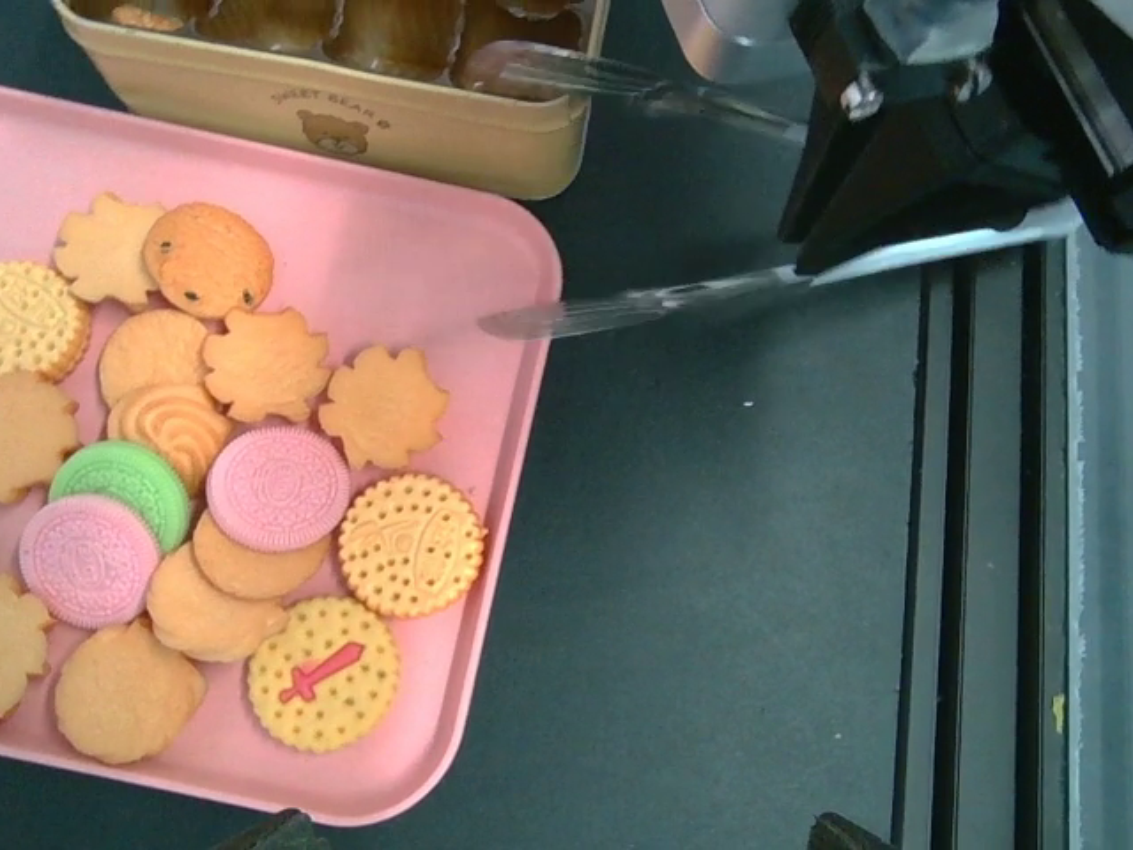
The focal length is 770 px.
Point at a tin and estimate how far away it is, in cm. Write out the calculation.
Location: (339, 133)
Edge pixels: (85, 50), (582, 155)
Size in pixels = sqrt((582 - 85)**2 + (155 - 50)**2) = 508 px
Real size ~ 17.4 cm
Depth = focal length * real size / size in pixels = 770 * 17.4 / 508 = 26.4 cm
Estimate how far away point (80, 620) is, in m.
0.24
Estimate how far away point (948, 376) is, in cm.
29.5
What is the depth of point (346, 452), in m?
0.26
